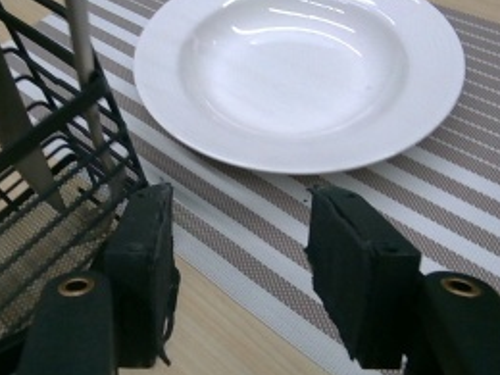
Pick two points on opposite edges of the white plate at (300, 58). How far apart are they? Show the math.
Actual size ≈ 20.4 cm
Edges: (135, 68), (464, 68)
Size in the image = 464 - 135 = 329 px
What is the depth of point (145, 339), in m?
0.076
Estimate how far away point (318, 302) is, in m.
0.214
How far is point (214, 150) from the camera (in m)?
0.231
